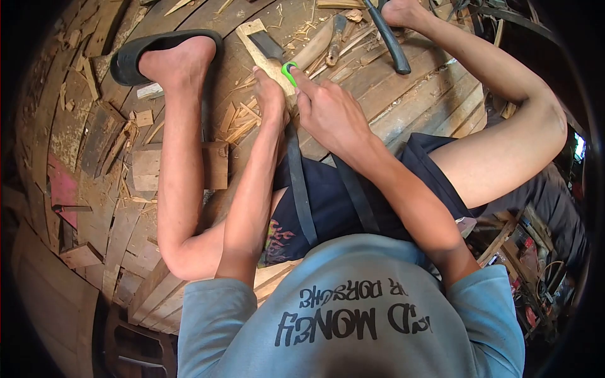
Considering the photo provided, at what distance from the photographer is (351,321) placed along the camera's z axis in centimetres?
14.5

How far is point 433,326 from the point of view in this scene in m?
0.124

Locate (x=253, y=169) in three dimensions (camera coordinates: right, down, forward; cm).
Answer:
(-7.6, -3.9, 30.6)

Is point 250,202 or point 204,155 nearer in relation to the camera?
point 250,202

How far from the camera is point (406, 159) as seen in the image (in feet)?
1.044

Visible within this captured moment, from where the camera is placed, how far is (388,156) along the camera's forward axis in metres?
0.221

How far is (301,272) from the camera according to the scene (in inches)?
8.59

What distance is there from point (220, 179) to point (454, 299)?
49.3 centimetres

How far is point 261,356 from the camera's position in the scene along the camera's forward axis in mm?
132

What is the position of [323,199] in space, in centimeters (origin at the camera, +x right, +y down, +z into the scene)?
(4.3, 1.1, 35.5)

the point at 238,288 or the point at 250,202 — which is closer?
the point at 238,288

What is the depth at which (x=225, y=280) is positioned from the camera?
0.237 meters

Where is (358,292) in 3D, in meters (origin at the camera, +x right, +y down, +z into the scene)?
(0.059, 0.099, 0.171)

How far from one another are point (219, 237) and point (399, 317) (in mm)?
332

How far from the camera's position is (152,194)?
17.00 inches

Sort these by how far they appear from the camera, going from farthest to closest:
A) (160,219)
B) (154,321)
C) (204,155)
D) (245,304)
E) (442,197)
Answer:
(154,321) > (204,155) > (160,219) > (442,197) > (245,304)

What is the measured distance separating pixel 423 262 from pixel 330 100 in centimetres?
31.5

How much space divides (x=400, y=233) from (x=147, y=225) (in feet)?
2.270

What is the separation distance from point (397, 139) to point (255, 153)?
358 millimetres

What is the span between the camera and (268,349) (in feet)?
0.461

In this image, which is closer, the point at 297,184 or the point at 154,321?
the point at 297,184

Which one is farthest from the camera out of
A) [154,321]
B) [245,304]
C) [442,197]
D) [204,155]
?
[154,321]

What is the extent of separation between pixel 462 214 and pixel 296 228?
12.26 inches
